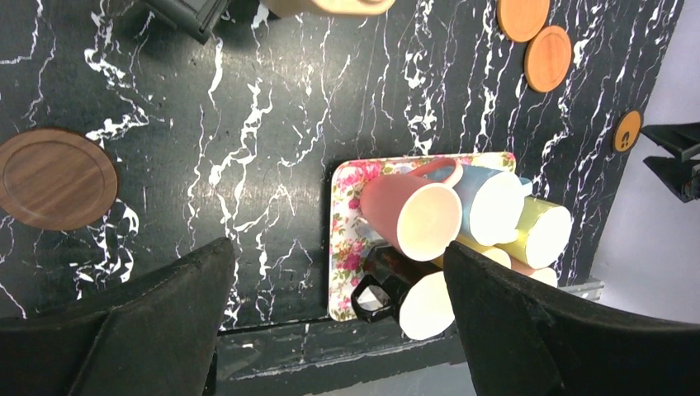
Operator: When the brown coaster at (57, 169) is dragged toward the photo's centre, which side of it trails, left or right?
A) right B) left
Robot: B)
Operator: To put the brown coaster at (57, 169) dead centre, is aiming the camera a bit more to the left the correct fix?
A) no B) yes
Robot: B)
